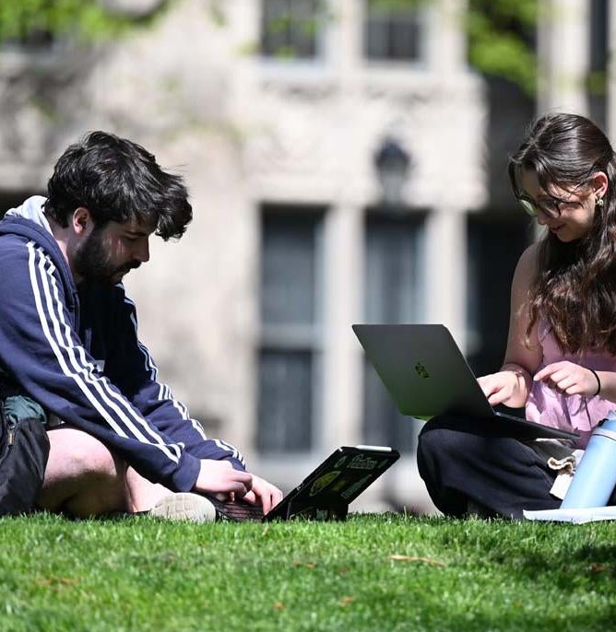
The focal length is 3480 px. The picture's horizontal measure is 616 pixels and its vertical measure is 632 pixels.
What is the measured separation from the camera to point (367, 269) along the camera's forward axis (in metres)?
35.5

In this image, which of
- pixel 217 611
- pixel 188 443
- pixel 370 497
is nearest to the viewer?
pixel 217 611

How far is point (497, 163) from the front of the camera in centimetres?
3584

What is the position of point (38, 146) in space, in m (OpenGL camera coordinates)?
(-2.66, 1.68, -34.30)

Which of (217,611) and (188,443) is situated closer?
(217,611)

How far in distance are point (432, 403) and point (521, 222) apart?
2371cm

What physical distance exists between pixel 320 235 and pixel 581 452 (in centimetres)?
2307

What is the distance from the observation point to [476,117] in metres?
35.8

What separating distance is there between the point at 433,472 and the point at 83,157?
1.69 meters

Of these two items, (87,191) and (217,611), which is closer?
(217,611)

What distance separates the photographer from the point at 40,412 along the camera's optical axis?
39.4 feet

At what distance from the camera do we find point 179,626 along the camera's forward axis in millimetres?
8624

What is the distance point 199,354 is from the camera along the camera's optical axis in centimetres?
3479

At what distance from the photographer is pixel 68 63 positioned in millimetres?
34425

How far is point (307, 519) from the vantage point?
12.2m

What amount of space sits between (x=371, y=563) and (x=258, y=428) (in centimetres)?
2560

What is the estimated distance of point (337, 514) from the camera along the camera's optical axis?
12591 millimetres

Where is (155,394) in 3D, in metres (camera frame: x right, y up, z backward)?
(-0.59, -0.30, -13.42)

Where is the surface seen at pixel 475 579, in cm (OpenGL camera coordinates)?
(46, -73, -964)

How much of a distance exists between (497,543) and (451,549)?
15cm

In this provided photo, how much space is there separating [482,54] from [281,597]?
25.5 metres

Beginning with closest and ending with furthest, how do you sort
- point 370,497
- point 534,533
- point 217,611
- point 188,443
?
1. point 217,611
2. point 534,533
3. point 188,443
4. point 370,497
